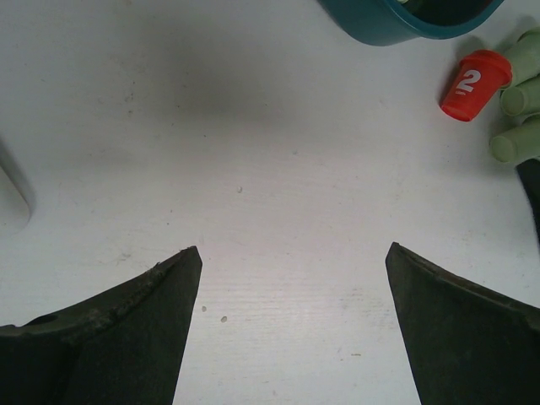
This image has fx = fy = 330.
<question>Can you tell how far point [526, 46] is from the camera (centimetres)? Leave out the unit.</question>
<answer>24.1</answer>
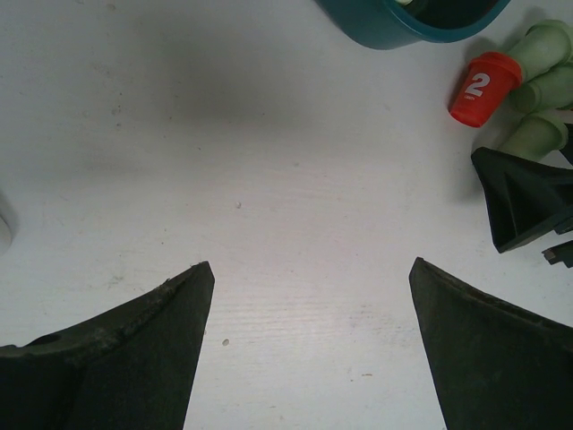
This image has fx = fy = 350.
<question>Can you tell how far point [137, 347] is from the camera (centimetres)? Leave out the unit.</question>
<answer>7.7</answer>
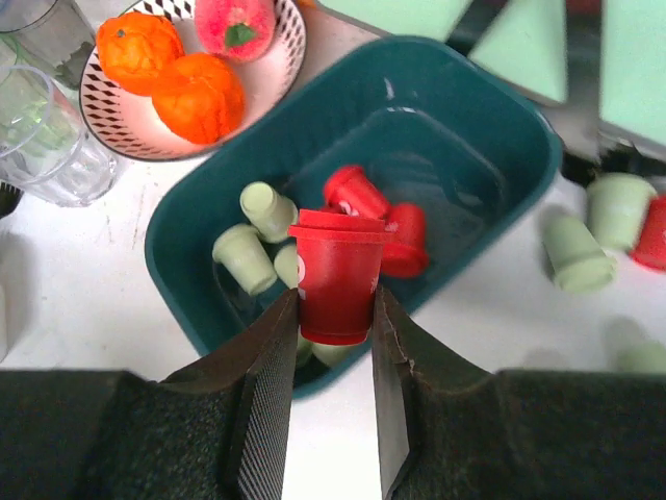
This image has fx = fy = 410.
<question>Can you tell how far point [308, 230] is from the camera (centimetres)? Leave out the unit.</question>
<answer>12.8</answer>
